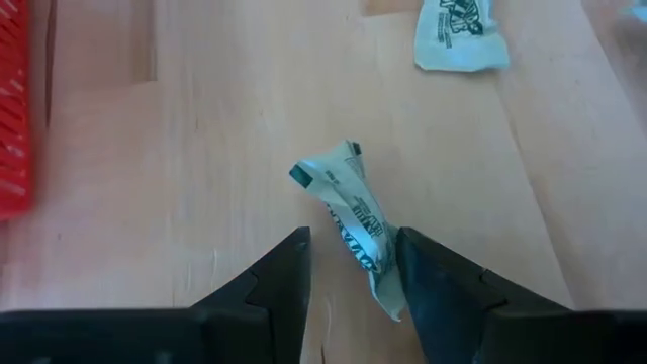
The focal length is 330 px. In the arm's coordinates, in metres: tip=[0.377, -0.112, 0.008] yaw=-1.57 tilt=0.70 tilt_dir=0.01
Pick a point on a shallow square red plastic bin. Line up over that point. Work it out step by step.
Shallow square red plastic bin: pixel (14, 188)
Where the gripper would land: (356, 242)
Offset right in the image ≈ -0.116 m
Offset up in the image ≈ 0.017 m
Image right, in the arm's axes = (cos(yaw), sin(yaw)) = (cos(-1.57), sin(-1.57)) = (0.001, -1.000)
Image up, in the arm's axes = (-sin(yaw), cos(yaw)) = (1.000, 0.001)
Move = offset right · image right + offset up · image up = -0.116 · (0.001, -1.000) + 0.017 · (1.000, 0.001) = (0.017, 0.116) m
Target = tip + move = (0.377, -0.112) + (0.017, 0.116) = (0.394, 0.004) m
Distance to move = √(0.017² + 0.116²) = 0.117 m
Already lined up (within 0.02 m)? 0.117 ≥ 0.02, so no
